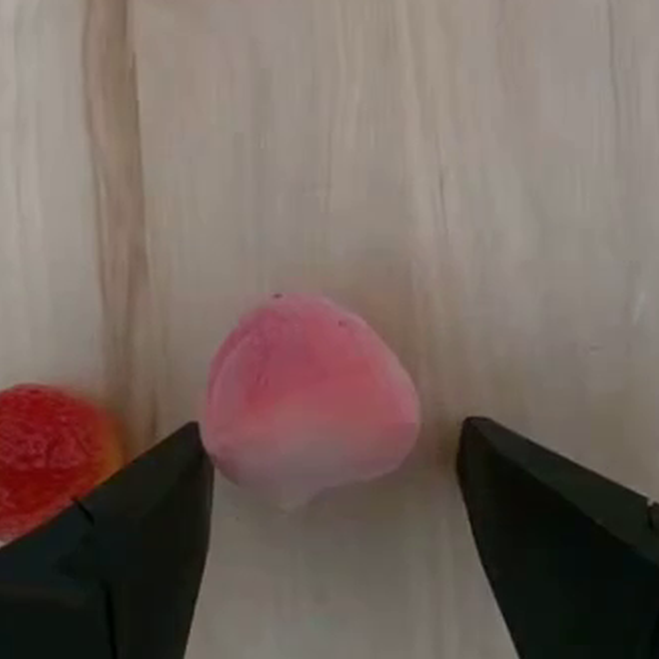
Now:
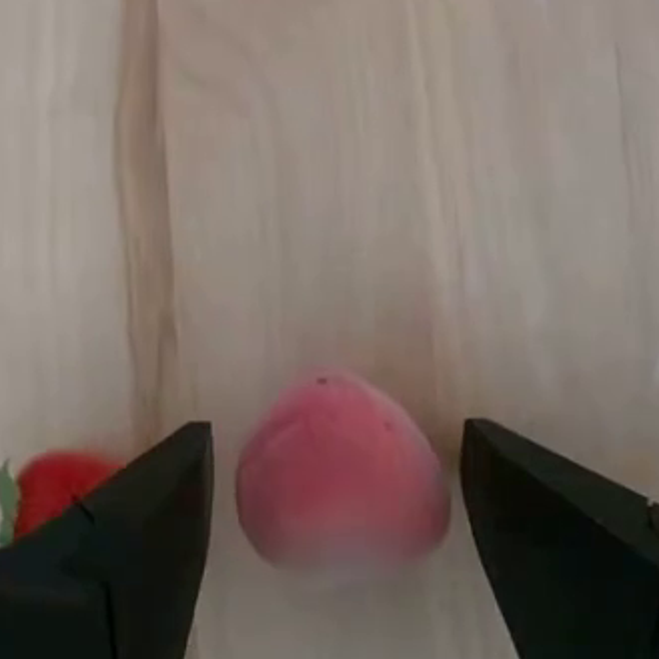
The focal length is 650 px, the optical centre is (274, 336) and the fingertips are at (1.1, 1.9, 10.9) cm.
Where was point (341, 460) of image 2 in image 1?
[306, 374]
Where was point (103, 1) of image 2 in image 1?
out of view
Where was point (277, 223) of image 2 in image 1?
[252, 150]
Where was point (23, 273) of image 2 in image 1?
out of view
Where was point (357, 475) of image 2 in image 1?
[324, 390]
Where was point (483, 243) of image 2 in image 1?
[464, 171]
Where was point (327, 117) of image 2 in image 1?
[305, 37]
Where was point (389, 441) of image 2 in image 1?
[356, 356]
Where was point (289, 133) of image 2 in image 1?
[265, 54]
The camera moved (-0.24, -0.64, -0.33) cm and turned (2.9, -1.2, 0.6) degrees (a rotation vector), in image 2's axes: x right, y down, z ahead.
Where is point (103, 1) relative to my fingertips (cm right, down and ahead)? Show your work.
Match in image 1: out of view, so can't triangulate
Depth by eye ≈ 12.8 cm
Right of the camera = (x − centre x) × depth ÷ focal length = (103 − 274) × 12.8 ÷ 650 = -3.4 cm
Down from the camera = (y − centre y) × depth ÷ focal length = (1 − 336) × 12.8 ÷ 650 = -6.6 cm
Offset = (right, down, depth) − fingertips = (-3.4, -6.6, 12.8) − (1.1, 1.9, 10.9) = (-4.5, -8.5, 1.9) cm
Would closing now pinch that exact spot? no
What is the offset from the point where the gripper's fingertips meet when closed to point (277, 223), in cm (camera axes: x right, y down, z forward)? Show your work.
Match in image 1: (252, 150)
Lens distortion: small
With the camera's turn undone = (252, 150) rotated by (-2.9, 1.2, -0.6) degrees = (264, 185)
Disparity in y = 185 − 223 = -38 px
Pixels from centre = 185 − 336 = -151 px
Depth = (focal length × move down − pixels from centre × move ahead) ÷ disparity = (650 × (-0.64) − (-151) × (-0.33)) ÷ (-38) = (-416 − 49.83) ÷ (-38) = -465.83 ÷ (-38) = 12.3 cm
Right of the camera = (x − centre x) × depth ÷ focal length = (277 − 274) × 12.3 ÷ 650 = 0.1 cm
Down from the camera = (y − centre y) × depth ÷ focal length = (223 − 336) × 12.3 ÷ 650 = -2.1 cm
Offset = (right, down, depth) − fingertips = (0.1, -2.1, 12.3) − (1.1, 1.9, 10.9) = (-1.0, -4.0, 1.4) cm
Would closing now pinch that exact spot? no
